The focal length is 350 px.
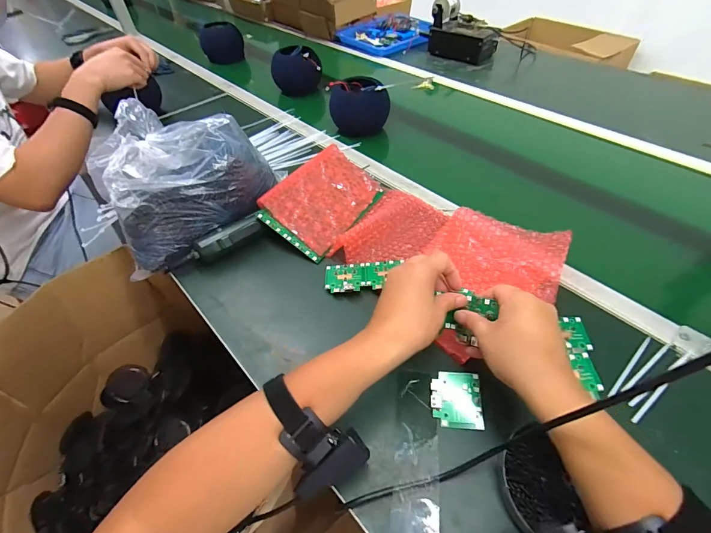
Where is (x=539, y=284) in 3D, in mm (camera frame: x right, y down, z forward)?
(250, 25, 479)

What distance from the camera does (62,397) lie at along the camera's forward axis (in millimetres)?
774

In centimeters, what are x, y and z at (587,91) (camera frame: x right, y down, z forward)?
(70.5, -53.2, 107.1)

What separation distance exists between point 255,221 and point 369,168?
26.0 cm

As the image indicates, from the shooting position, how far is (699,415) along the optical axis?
1.329 ft

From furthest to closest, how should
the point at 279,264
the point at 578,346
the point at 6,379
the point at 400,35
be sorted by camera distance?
the point at 400,35, the point at 6,379, the point at 279,264, the point at 578,346

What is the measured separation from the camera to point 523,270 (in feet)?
1.63

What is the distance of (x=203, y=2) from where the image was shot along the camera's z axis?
177.0 centimetres

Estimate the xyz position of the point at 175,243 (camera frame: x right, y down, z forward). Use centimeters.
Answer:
(-27.4, -3.4, 53.7)

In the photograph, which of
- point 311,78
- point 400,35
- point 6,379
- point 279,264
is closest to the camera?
point 279,264

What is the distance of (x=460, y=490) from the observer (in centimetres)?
34.2

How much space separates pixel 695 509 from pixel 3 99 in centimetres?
127.2

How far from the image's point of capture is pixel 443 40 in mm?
1089

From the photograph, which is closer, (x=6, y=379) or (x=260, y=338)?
(x=260, y=338)

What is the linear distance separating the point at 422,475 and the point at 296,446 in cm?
13.7

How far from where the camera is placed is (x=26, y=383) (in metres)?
0.70

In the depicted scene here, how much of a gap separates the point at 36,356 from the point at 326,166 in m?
0.69

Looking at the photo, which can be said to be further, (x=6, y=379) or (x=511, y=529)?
(x=6, y=379)

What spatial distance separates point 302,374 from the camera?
1.059 ft

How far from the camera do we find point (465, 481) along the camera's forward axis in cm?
34.8

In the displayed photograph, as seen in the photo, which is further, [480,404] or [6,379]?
[6,379]

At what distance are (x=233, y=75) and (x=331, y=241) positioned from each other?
3.115 feet

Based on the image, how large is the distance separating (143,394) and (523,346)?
918 mm
